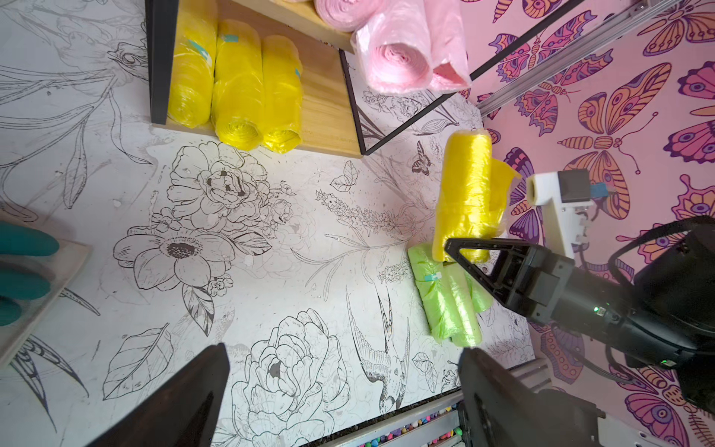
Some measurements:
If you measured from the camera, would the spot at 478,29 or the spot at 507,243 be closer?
spot at 507,243

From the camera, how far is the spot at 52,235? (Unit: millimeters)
199

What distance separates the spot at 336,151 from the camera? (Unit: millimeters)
393

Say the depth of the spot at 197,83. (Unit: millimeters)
238

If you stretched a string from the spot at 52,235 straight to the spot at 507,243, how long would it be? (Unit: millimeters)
419

